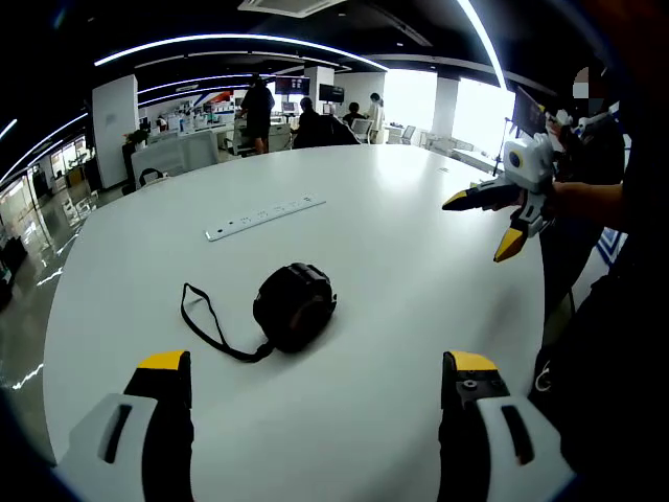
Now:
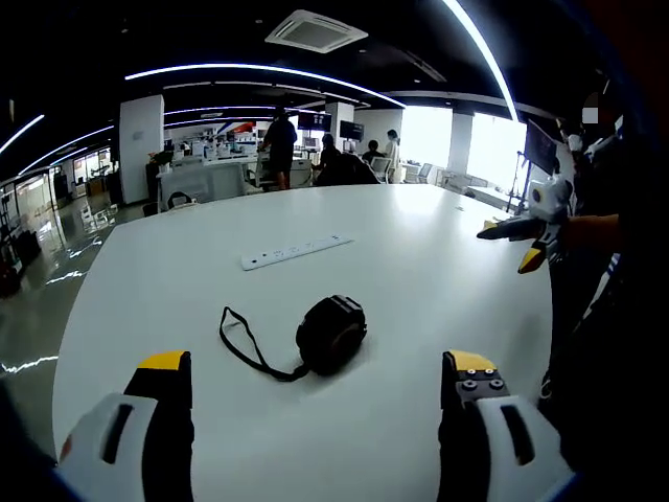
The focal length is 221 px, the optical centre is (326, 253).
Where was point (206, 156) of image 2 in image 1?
[183, 129]
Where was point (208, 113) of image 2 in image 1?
[183, 86]
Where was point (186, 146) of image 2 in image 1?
[162, 122]
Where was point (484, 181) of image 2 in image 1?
[470, 145]
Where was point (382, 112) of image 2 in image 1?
[363, 75]
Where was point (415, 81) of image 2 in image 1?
[398, 44]
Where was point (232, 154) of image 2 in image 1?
[210, 124]
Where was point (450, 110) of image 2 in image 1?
[434, 74]
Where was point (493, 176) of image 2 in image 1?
[480, 140]
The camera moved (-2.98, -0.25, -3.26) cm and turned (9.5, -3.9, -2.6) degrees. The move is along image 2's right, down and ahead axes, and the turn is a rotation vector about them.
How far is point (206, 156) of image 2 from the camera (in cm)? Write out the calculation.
In image 1: (183, 129)
Lens distortion: too large to triangulate
Depth by eye ≈ 406.5 cm
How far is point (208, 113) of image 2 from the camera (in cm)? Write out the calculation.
In image 1: (183, 86)
Lens distortion: too large to triangulate
Depth by eye ≈ 487.5 cm
